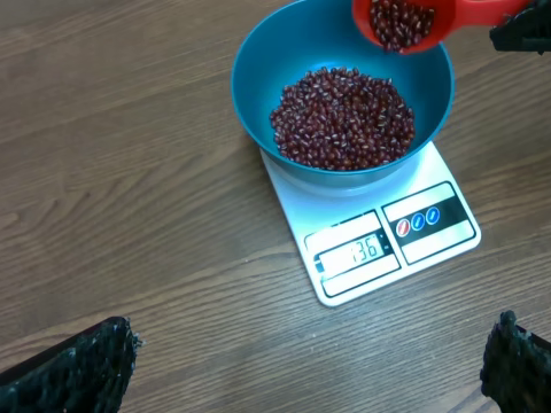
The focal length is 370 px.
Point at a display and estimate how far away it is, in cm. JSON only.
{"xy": [358, 251], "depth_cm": 31.7}
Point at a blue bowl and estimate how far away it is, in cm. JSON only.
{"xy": [305, 39], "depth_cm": 33.5}
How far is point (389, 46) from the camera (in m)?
0.252
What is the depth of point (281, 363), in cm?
30.3
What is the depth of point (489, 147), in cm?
37.0
